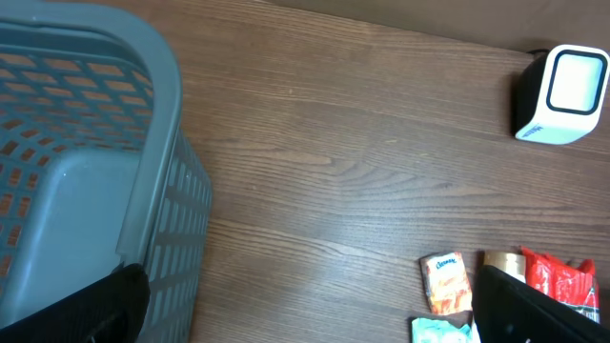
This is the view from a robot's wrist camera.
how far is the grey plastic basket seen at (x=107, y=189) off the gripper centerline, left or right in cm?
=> It's 27.6cm to the left.
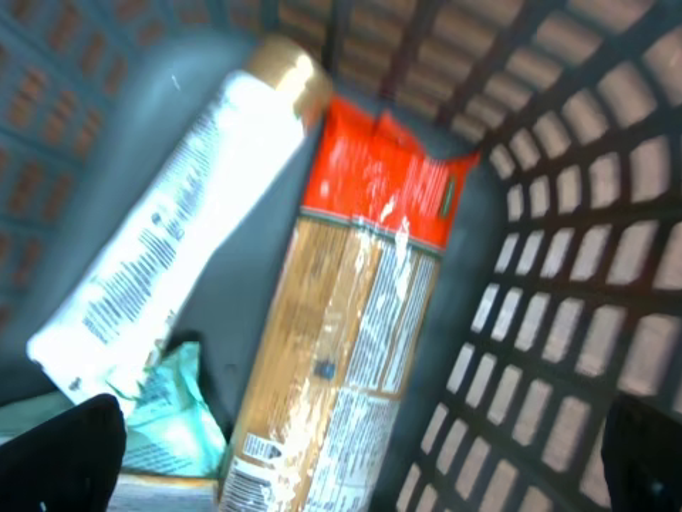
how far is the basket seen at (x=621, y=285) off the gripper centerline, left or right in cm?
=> It's 9.8cm to the right.
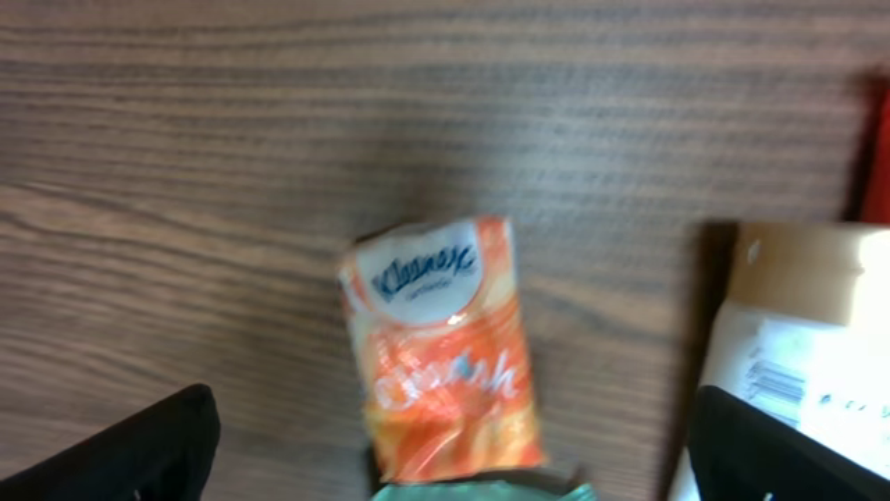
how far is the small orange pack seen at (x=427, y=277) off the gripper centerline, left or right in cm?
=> It's 0.4cm to the left.
